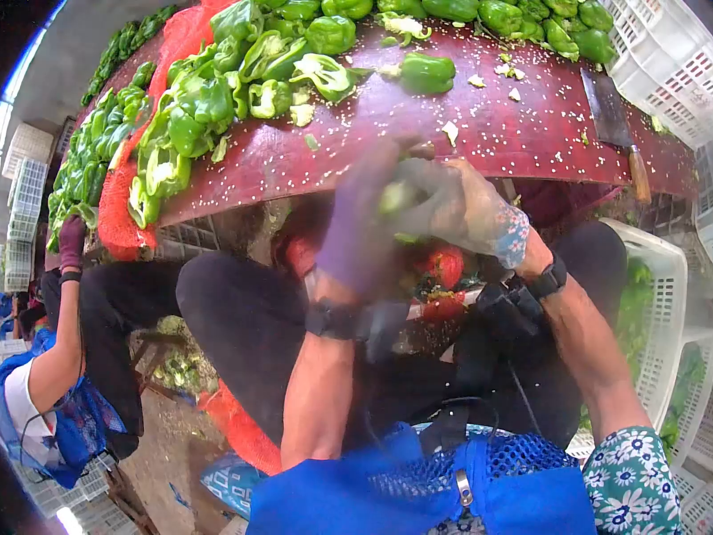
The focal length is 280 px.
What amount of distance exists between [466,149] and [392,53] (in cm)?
21.7

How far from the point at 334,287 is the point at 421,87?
303 mm

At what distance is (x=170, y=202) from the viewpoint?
0.404m

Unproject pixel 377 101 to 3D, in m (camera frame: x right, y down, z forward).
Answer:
(0.026, -0.238, 0.340)

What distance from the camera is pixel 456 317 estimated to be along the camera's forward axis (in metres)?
0.351

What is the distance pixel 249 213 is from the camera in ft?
2.412

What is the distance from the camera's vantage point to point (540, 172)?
0.947 ft

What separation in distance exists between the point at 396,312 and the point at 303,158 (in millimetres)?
245

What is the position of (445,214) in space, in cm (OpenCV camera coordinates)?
(7.0, -4.3, 20.8)

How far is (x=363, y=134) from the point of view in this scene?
342mm

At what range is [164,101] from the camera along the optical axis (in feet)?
1.236

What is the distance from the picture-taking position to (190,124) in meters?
0.320

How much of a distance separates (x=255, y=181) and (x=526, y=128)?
0.398 meters

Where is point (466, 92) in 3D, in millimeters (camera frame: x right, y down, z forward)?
(152, -254, 313)

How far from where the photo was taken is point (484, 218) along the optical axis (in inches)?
7.82

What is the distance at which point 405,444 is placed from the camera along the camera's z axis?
0.266m
